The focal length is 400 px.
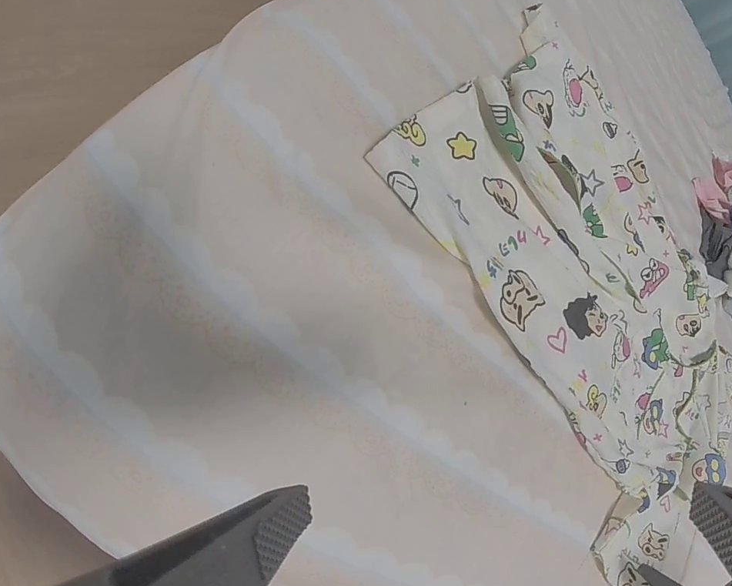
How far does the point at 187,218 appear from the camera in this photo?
0.201 metres

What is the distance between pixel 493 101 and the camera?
281mm

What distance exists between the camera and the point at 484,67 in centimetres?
31.4

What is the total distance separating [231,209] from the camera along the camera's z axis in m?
0.210

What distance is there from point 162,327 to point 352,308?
0.097m

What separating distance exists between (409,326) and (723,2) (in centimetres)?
156.2

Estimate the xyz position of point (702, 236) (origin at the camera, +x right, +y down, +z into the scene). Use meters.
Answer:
(0.545, -0.101, 0.498)

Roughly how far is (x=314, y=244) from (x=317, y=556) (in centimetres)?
16.7

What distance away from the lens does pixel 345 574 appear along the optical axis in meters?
0.200

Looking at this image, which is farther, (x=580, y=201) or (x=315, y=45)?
(x=580, y=201)

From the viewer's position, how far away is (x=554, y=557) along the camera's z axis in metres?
0.260

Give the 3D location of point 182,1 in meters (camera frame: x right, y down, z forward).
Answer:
(-0.366, -0.507, 0.630)

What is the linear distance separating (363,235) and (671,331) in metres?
0.402

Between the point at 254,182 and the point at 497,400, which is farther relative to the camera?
the point at 497,400

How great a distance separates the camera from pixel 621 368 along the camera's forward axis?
1.073 ft

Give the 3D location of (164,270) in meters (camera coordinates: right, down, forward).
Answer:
(-0.097, -0.010, 0.192)

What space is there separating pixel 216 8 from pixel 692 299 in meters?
0.927

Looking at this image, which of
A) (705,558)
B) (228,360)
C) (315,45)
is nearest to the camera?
(228,360)

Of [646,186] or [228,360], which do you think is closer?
[228,360]

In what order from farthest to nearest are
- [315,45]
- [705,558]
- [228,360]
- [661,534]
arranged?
[705,558] > [661,534] > [315,45] > [228,360]

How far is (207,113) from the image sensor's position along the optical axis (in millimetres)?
214

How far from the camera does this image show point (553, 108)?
0.333m

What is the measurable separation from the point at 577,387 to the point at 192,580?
0.311 m
